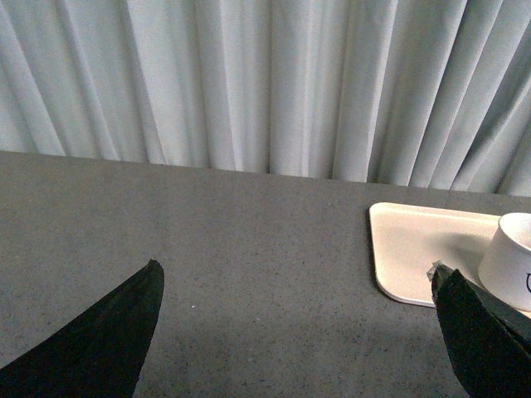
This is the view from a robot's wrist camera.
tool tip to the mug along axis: 0.208 meters.
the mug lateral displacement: Right 0.264 meters.
